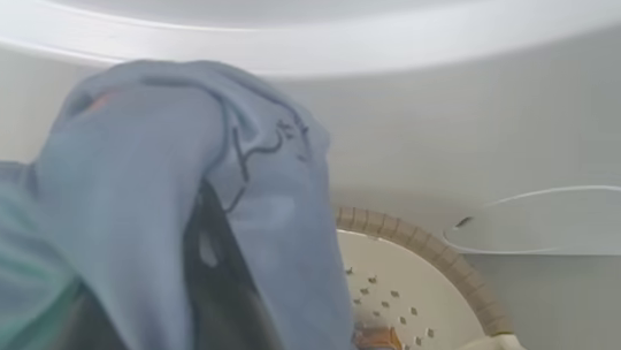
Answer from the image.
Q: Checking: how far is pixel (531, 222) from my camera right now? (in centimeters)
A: Depth: 38 cm.
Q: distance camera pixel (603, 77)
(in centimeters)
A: It's 23 cm away.
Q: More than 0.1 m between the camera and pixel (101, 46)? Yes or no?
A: Yes.
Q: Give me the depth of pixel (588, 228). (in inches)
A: Close to 15 in.
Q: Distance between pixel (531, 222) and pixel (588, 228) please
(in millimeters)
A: 39 mm or so.
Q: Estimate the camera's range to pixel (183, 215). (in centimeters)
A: About 8 cm from the camera.
